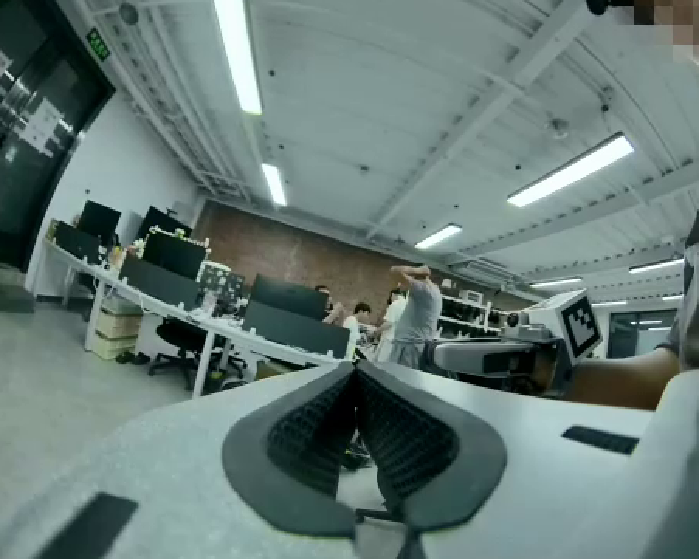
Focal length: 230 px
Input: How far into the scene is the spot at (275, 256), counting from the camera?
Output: Approx. 4.54 m.
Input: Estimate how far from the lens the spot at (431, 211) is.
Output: Approx. 3.44 m.
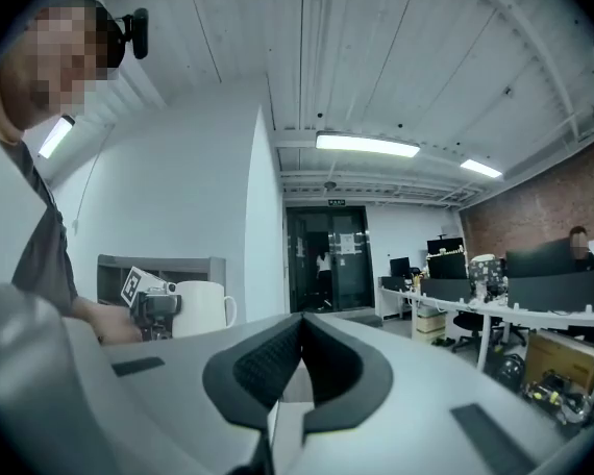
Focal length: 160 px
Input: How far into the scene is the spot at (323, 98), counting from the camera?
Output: Approx. 1.25 m.
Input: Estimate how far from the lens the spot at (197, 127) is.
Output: Approx. 0.84 m.
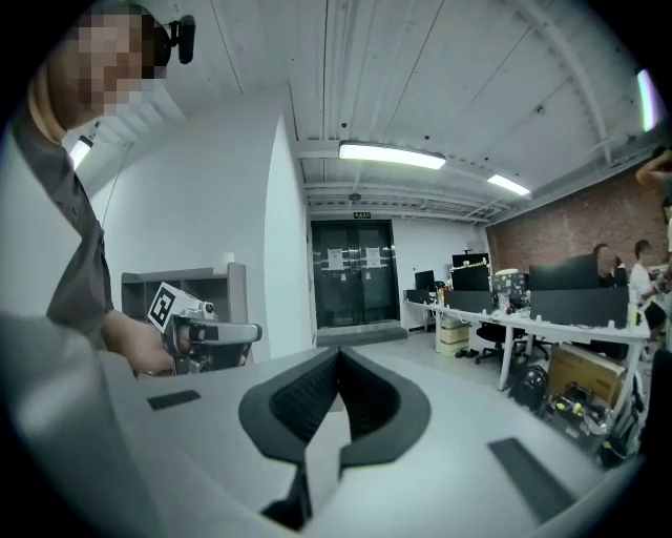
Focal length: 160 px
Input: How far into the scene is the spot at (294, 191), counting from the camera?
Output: Approx. 1.43 m.
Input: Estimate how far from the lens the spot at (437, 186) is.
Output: Approx. 2.48 m.
